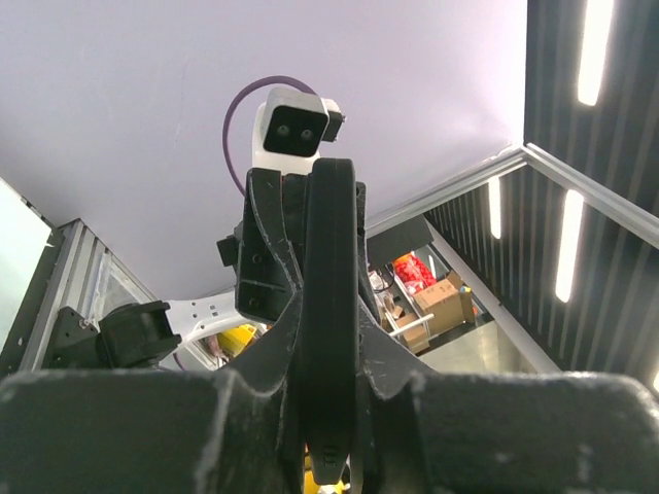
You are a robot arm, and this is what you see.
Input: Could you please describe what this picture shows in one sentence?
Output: A tilted view from a robot's wrist camera shows black gripper parts in front, another robot arm with a purple cable, and a workshop background with cardboard boxes and bright strip lights.
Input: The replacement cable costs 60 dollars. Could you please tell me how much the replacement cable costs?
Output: 60 dollars
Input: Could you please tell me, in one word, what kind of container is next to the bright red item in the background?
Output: Box
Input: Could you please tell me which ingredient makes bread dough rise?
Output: Yeast
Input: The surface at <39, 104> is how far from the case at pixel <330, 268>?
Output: 702 millimeters
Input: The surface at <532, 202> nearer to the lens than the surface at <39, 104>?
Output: no
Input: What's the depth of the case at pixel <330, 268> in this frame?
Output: 93 millimeters
